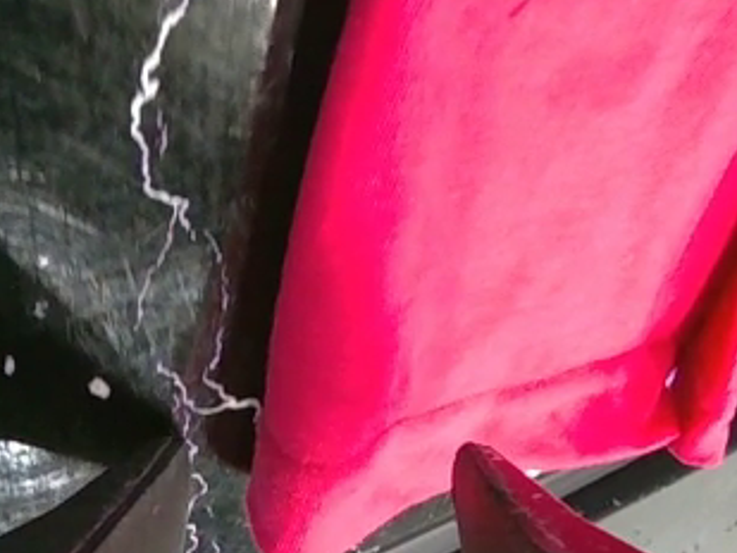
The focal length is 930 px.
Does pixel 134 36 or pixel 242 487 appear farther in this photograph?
pixel 242 487

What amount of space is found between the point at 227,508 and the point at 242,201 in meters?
0.069

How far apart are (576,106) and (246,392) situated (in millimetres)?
68

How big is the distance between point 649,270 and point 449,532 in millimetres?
95

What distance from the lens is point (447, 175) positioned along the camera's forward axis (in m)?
0.131

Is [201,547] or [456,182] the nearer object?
[456,182]

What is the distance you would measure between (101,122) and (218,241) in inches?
1.05

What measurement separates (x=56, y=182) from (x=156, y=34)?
0.020m

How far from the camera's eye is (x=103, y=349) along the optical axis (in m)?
0.126

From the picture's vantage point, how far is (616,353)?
0.196 m

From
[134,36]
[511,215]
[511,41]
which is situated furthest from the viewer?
[511,215]

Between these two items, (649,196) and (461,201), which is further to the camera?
(649,196)

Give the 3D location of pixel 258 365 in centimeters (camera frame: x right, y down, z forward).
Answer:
(-1.8, 1.4, 14.8)

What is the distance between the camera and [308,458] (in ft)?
0.467

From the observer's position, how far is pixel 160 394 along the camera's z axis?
0.455 feet

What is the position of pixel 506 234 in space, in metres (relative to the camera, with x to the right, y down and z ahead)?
(0.022, -0.006, 0.149)

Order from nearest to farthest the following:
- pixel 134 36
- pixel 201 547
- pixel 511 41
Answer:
pixel 134 36 → pixel 511 41 → pixel 201 547

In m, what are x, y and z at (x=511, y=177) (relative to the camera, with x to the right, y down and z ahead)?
(0.021, -0.015, 0.142)

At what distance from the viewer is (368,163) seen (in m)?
0.118

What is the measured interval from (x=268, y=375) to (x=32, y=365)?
0.118 feet

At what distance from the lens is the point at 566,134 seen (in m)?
0.144

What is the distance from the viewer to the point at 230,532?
0.173 metres

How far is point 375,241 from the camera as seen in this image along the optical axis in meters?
0.126
